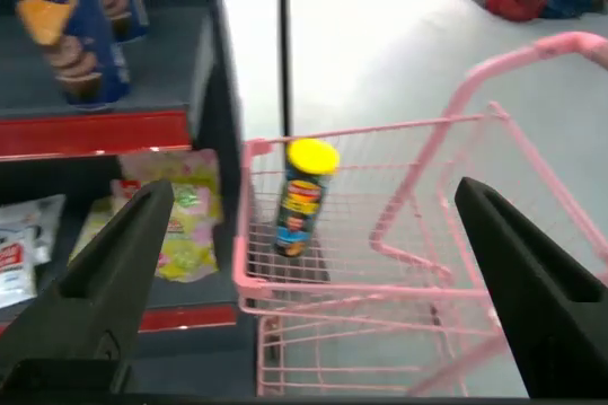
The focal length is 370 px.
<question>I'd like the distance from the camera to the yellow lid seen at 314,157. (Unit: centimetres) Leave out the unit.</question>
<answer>50.4</answer>
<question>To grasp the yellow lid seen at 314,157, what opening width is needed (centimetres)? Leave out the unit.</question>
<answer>7.0</answer>
